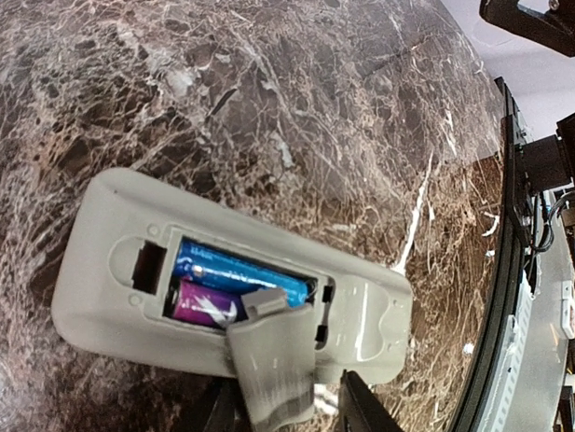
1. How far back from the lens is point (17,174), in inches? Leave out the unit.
2.8
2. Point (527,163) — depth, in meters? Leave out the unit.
0.302
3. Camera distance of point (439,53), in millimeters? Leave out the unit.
265
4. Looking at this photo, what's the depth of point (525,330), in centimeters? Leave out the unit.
26.4
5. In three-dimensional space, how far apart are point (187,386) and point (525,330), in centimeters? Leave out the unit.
34.4
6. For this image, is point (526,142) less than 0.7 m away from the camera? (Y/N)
Y
